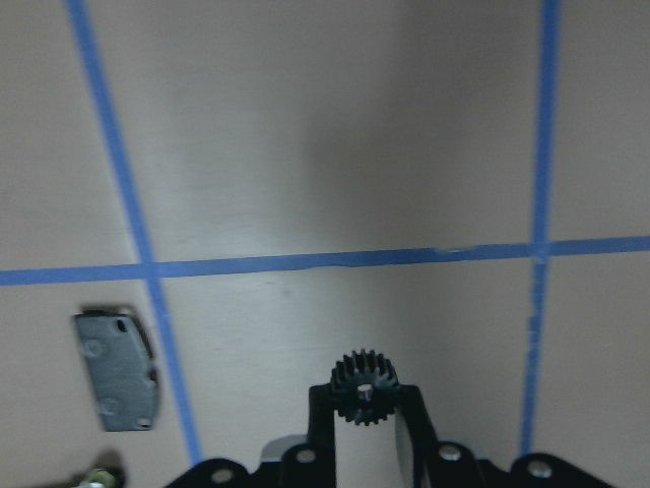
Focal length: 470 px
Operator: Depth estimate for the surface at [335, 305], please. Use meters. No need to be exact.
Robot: Around 0.30 meters
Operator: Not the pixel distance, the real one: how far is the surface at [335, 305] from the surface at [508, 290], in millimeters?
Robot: Around 110 millimeters
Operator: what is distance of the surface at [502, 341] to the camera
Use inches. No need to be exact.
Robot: Around 12 inches
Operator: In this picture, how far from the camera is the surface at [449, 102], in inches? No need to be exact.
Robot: Around 10 inches
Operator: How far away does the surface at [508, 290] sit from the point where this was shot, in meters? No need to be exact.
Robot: Around 0.30 meters
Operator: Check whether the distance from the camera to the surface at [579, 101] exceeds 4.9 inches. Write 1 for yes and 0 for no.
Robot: 1
